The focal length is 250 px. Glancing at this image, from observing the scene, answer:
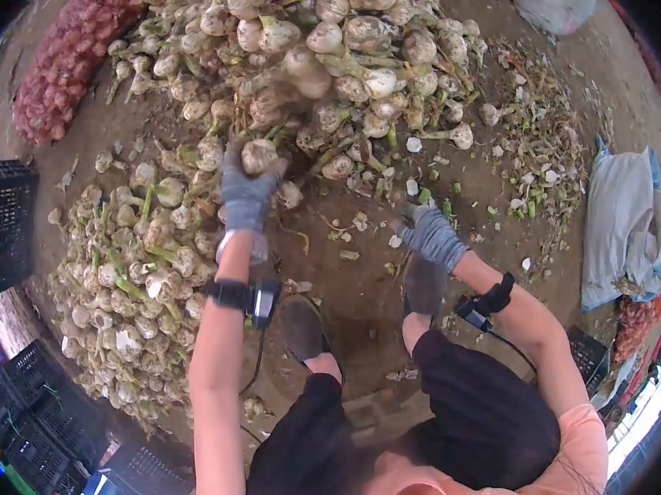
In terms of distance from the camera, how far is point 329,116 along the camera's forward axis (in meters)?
0.360

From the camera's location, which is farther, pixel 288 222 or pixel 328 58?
pixel 288 222

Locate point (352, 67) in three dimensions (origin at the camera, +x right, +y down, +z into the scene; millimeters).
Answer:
(31, -233, 266)

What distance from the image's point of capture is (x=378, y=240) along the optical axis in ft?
1.654

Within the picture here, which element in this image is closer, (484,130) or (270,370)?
(484,130)

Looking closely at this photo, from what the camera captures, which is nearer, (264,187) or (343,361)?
(264,187)

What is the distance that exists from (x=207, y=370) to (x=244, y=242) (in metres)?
0.174

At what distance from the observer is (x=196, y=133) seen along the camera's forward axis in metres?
0.435

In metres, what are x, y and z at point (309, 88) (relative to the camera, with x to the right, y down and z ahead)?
(-0.027, -0.223, 0.305)

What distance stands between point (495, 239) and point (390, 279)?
0.277m

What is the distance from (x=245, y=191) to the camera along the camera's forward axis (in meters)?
0.316

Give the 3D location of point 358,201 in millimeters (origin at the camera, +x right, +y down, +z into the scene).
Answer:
(54, -88, 482)

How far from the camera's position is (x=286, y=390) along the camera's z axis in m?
0.573

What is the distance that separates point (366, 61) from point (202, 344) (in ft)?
1.443

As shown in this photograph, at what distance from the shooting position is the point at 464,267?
1.065 feet

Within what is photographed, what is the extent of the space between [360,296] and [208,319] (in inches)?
12.93

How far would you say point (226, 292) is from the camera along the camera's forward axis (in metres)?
0.296

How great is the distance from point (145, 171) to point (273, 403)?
0.653m

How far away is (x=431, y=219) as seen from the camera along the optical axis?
0.343 metres

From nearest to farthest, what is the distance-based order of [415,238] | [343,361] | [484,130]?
[415,238], [484,130], [343,361]

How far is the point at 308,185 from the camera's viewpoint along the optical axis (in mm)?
469

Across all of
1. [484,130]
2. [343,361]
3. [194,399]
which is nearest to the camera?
[194,399]

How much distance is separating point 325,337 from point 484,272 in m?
0.353
